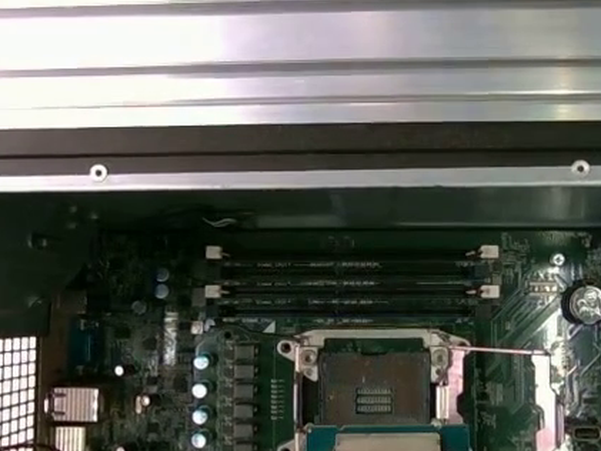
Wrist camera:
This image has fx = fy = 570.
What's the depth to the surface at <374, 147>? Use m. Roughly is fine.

0.16 meters

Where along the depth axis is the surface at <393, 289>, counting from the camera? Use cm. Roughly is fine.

30 centimeters

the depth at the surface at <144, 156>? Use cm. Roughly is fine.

17 centimeters

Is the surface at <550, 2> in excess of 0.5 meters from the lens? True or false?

false

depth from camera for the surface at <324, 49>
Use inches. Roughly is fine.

14 inches

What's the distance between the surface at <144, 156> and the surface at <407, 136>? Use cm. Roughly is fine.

8 centimeters

